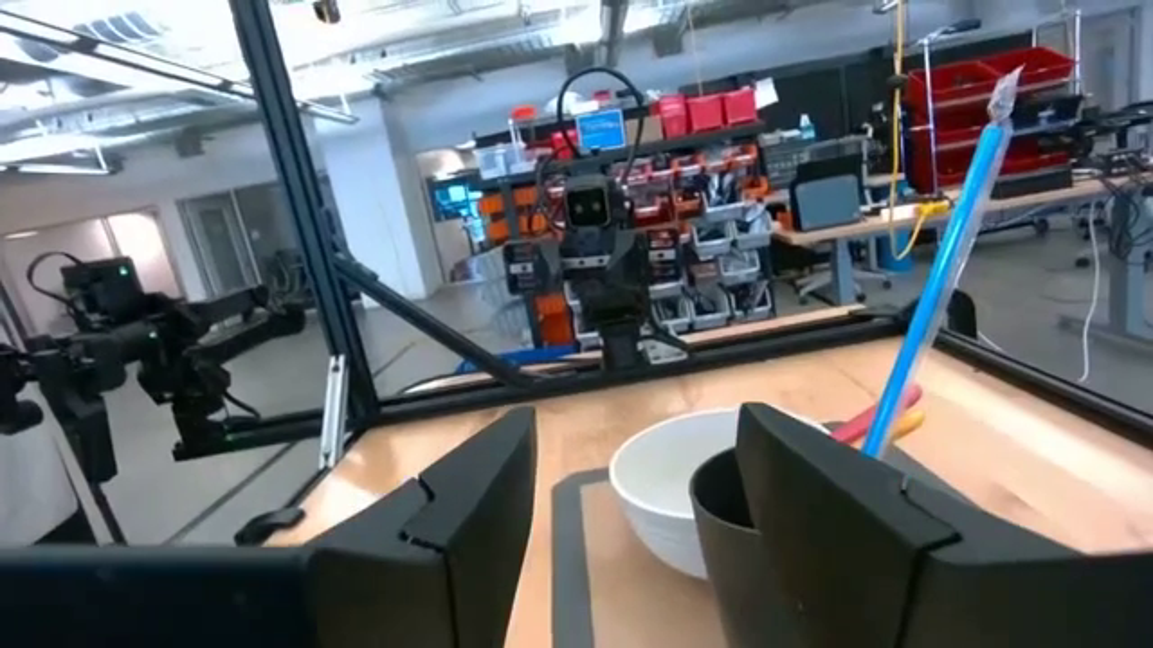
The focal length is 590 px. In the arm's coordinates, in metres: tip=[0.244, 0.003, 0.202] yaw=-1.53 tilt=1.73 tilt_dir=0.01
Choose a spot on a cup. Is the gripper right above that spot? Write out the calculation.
Cup: at (734, 562)
Spot straight below the gripper: below the picture
Gap right in the picture ≈ 0.030 m
Gap up in the picture ≈ 0.095 m
Picture right, in the arm's axes = (cos(yaw), sin(yaw)) = (cos(-1.53), sin(-1.53)) = (0.041, -0.999)
Picture up, in the arm's axes = (-sin(yaw), cos(yaw)) = (0.999, 0.041)
Move = gap right * picture right + gap up * picture up = 0.030 * (0.041, -0.999) + 0.095 * (0.999, 0.041) = (0.096, -0.026) m
New position = tip + move = (0.244, 0.003) + (0.096, -0.026) = (0.340, -0.023) m
Distance to move = sqrt(0.096^2 + (-0.026)^2) = 0.099 m
Lined up (within 0.02 m)? 0.099 >= 0.02, so no
